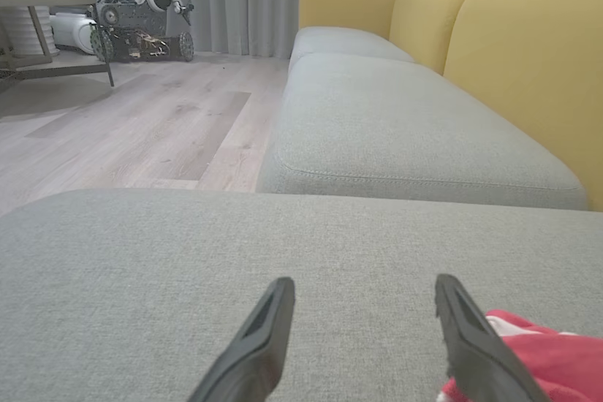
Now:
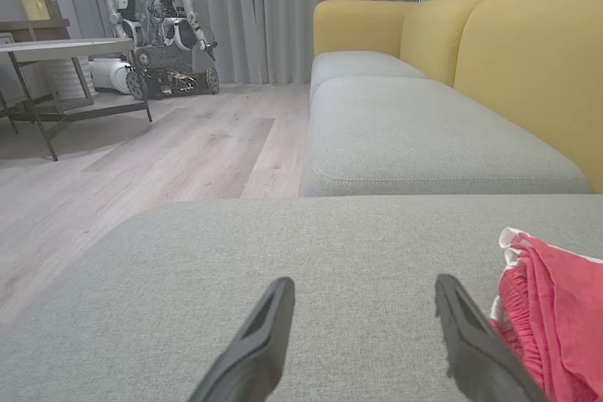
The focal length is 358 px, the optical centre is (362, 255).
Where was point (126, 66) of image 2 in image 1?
[90, 24]
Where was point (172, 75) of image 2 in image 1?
[142, 37]
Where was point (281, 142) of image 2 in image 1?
[255, 119]
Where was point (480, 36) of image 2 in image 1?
[476, 21]
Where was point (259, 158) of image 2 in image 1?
[228, 135]
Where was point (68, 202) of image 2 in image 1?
[2, 171]
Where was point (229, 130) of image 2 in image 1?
[199, 102]
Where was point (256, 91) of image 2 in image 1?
[234, 62]
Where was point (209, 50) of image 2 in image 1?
[184, 13]
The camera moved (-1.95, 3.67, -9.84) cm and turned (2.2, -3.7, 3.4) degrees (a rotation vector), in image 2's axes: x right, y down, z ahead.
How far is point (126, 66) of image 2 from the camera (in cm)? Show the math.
In image 1: (90, 24)
Lens distortion: too large to triangulate
Depth by eye ≈ 269.1 cm
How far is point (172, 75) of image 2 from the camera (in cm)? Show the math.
In image 1: (142, 37)
Lens distortion: too large to triangulate
Depth by eye ≈ 276.3 cm
